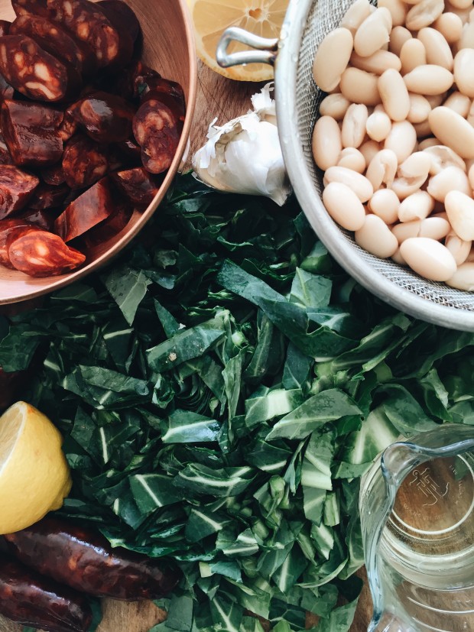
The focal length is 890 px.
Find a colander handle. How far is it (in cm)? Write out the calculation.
Pixel: (245, 56)
Edges: (217, 47), (277, 50)
Size in the image = √((277 − 217)² + (50 − 47)²) = 60 px
Actual size ≈ 2.6 cm
Depth = focal length × actual size ÷ size in the image = 890 × 2.6 ÷ 60 = 38.6 cm
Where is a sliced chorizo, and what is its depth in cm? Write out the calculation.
Pixel: (50, 39)
Edges: (17, 17), (84, 60)
Size in the image = √((84 − 17)² + (60 − 17)²) = 80 px
Actual size ≈ 3.9 cm
Depth = focal length × actual size ÷ size in the image = 890 × 3.9 ÷ 80 = 43.4 cm
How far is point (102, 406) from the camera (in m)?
0.47
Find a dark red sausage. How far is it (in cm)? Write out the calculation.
Pixel: (91, 562)
Edges: (5, 536), (172, 588)
Size in the image = √((172 − 5)² + (588 − 536)²) = 175 px
Actual size ≈ 9.6 cm
Depth = focal length × actual size ÷ size in the image = 890 × 9.6 ÷ 175 = 48.8 cm
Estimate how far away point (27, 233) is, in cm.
43.5
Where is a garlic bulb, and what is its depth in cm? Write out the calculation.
Pixel: (246, 153)
Edges: (234, 192), (267, 83)
Size in the image = √((267 − 234)² + (192 − 83)²) = 114 px
Actual size ≈ 6.1 cm
Depth = focal length × actual size ÷ size in the image = 890 × 6.1 ÷ 114 = 47.6 cm
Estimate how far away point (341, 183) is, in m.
0.42
